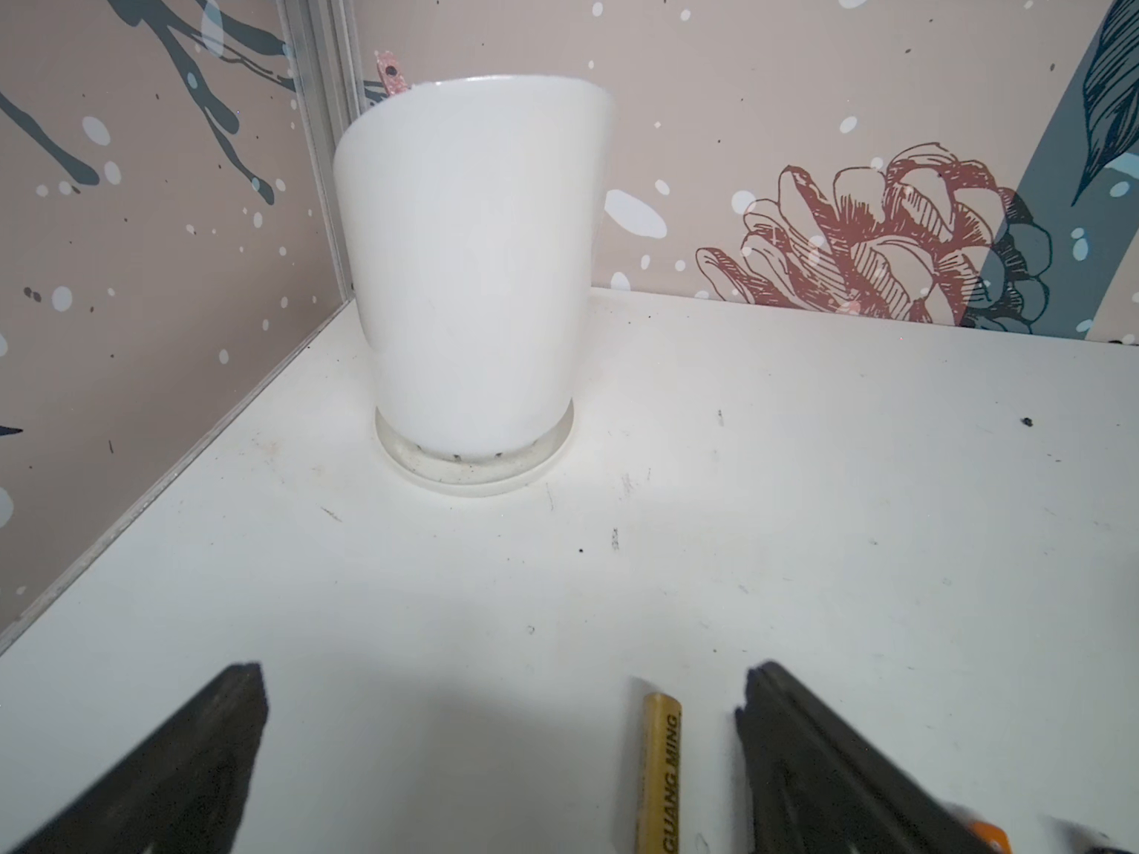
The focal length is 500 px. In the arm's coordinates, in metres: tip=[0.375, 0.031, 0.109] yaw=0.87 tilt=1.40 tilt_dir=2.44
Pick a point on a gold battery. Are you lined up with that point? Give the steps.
Gold battery: at (659, 764)
Going straight down, the gripper lands at: (507, 852)
Offset right in the image ~ 0.049 m
Offset up in the image ~ 0.018 m
Image right, in the arm's axes = (cos(yaw), sin(yaw)) = (cos(0.87), sin(0.87)) = (0.645, 0.764)
Image up, in the arm's axes = (-sin(yaw), cos(yaw)) = (-0.764, 0.645)
Move = offset right * image right + offset up * image up = 0.049 * (0.645, 0.764) + 0.018 * (-0.764, 0.645) = (0.018, 0.049) m
New position = tip + move = (0.375, 0.031) + (0.018, 0.049) = (0.393, 0.080) m
Length of the move = sqrt(0.018**2 + 0.049**2) = 0.052 m
Lined up (within 0.02 m)? 0.052 >= 0.02, so no
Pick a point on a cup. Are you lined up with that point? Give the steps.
Cup: at (469, 272)
Going straight down, the gripper lands at: (507, 852)
Offset right in the image ~ -0.014 m
Offset up in the image ~ 0.145 m
Image right, in the arm's axes = (cos(yaw), sin(yaw)) = (cos(0.87), sin(0.87)) = (0.645, 0.764)
Image up, in the arm's axes = (-sin(yaw), cos(yaw)) = (-0.764, 0.645)
Move = offset right * image right + offset up * image up = -0.014 * (0.645, 0.764) + 0.145 * (-0.764, 0.645) = (-0.120, 0.083) m
New position = tip + move = (0.375, 0.031) + (-0.120, 0.083) = (0.255, 0.114) m
Length of the move = sqrt((-0.120)**2 + 0.083**2) = 0.146 m
Lined up (within 0.02 m)? 0.146 >= 0.02, so no
